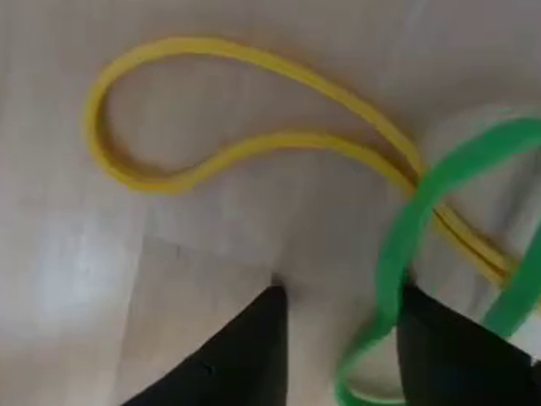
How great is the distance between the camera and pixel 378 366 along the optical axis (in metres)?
0.118

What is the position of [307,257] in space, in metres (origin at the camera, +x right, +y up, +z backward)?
(0.007, -0.010, -0.103)

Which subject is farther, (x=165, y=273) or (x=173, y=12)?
(x=165, y=273)

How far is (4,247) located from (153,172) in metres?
0.037

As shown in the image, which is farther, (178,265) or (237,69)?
(178,265)

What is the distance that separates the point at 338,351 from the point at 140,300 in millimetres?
44

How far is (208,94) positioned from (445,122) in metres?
0.038

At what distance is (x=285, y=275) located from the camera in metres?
0.105

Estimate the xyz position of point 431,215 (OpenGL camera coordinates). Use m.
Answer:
(0.028, -0.002, -0.093)

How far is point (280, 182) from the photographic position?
3.70 inches

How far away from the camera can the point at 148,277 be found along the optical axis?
108 millimetres

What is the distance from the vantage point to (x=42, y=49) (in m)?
0.084

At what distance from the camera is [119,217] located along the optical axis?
10.0 cm

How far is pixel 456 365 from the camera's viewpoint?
7.4 centimetres

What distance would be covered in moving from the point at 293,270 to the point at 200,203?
0.074ft

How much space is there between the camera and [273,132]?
8.9cm

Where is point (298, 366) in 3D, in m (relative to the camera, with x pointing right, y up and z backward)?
(0.006, -0.037, -0.119)

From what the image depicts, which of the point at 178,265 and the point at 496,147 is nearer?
the point at 496,147

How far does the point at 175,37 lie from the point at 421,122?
40 mm

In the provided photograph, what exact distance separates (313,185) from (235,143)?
0.60 inches

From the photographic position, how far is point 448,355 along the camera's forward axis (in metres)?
0.076
